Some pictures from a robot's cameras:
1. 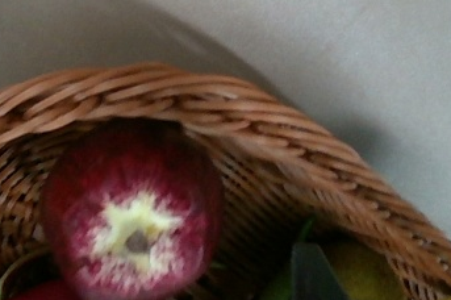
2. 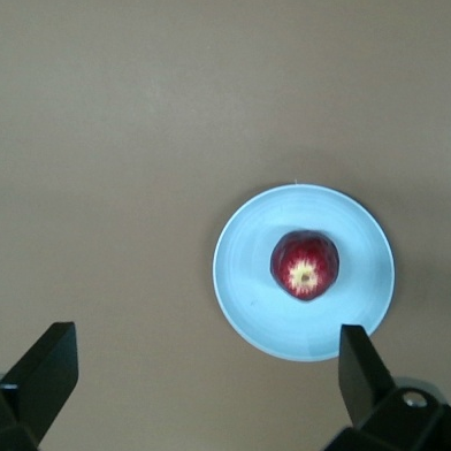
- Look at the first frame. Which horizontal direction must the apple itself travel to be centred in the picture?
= right
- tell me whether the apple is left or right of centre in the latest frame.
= right
